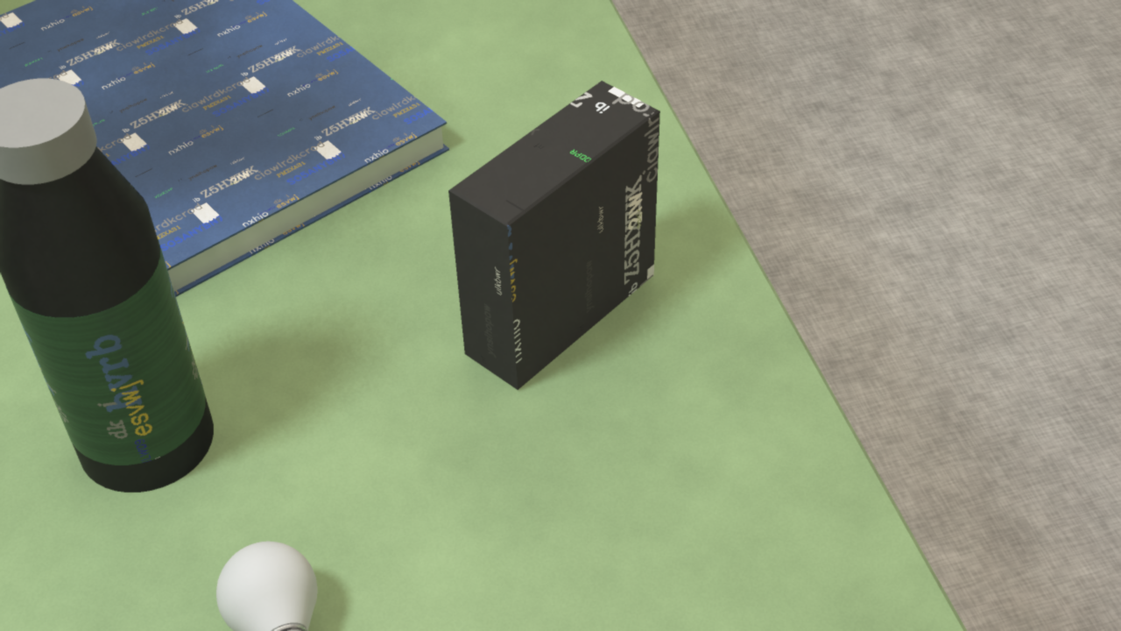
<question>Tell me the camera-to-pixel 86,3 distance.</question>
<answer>25.7 inches</answer>
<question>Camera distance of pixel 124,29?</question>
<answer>25.2 inches</answer>
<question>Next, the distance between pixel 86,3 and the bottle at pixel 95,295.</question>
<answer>11.1 inches</answer>
